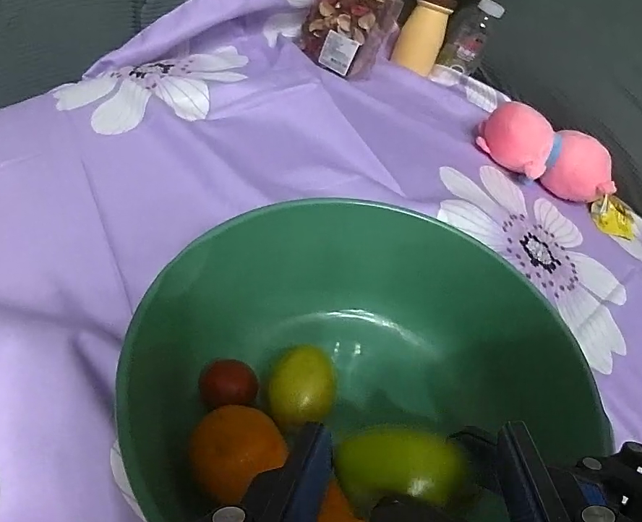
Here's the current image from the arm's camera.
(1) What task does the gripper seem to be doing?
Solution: It seems to be picking up or placing fruit in a green bowl.
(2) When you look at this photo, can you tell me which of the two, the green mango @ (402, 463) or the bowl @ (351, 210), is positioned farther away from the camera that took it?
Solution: Between the green mango @ (402, 463) and the bowl @ (351, 210), the object deeper in the scene is the bowl.
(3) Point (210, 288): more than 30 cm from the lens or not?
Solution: No.
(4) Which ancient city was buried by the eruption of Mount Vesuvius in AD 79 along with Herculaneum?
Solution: Pompeii
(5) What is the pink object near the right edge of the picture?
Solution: It looks like a pink soft toy with a blue band around its middle.
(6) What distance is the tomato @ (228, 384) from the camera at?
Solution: Looking through the camera, the tomato @ (228, 384) is about 20.7 cm away.
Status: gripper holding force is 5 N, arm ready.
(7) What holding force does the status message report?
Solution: 5 N
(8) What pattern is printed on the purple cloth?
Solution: Floral
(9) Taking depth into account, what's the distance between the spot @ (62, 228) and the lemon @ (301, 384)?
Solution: Measured in 3D, the distance from the spot @ (62, 228) to the lemon @ (301, 384) is 20.6 cm.
